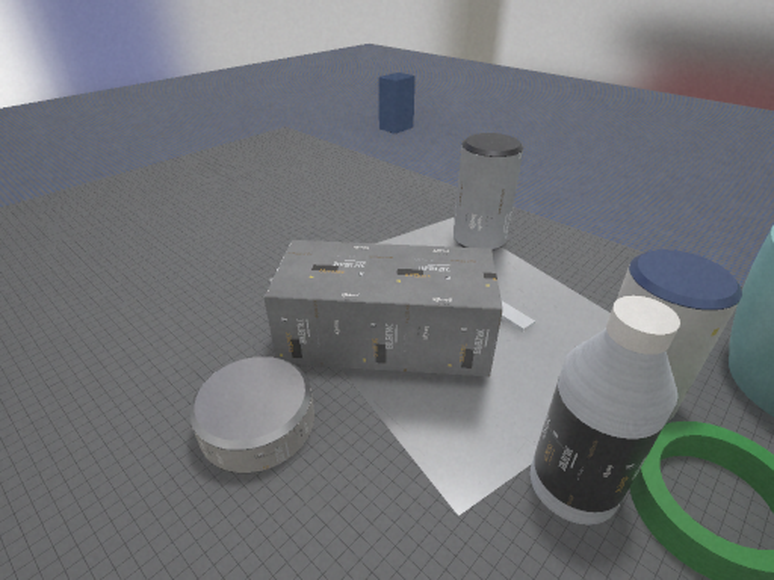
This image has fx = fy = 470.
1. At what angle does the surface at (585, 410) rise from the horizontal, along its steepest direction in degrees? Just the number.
89
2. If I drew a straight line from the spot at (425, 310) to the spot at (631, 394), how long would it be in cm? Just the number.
16.0
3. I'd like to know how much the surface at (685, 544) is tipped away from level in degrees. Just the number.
89
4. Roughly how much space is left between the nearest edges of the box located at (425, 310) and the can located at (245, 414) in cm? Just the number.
2.1
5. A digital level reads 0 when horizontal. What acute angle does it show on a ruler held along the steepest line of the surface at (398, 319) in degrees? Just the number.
90
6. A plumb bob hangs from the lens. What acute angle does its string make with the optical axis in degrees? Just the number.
53
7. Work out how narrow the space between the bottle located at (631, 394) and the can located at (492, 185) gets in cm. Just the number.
26.4
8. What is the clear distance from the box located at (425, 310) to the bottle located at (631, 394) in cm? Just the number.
7.5
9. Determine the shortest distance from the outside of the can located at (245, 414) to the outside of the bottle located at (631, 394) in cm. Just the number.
15.8
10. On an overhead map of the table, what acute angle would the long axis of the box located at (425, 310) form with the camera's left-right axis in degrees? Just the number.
5
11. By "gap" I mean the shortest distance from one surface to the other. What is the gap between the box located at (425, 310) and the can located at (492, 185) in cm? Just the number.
11.2
